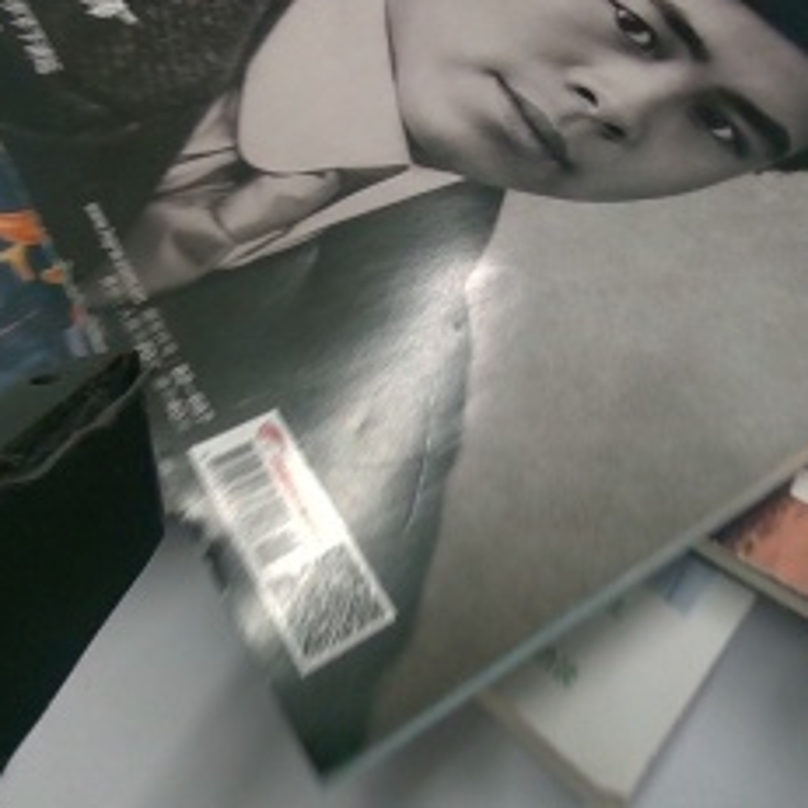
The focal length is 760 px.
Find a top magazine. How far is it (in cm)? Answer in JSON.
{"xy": [498, 379], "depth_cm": 12.7}
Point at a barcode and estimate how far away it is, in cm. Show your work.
Location: (323, 599)
Edges: (228, 432), (349, 645)
Apparent span = sqrt((349 - 228)**2 + (645 - 432)**2) = 245 px
Physical span ~ 3.7 cm
Depth = focal length * physical span / apparent span = 760 * 3.7 / 245 = 11.5 cm
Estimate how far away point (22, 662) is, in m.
0.063
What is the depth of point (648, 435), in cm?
12.5
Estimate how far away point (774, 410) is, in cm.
13.0
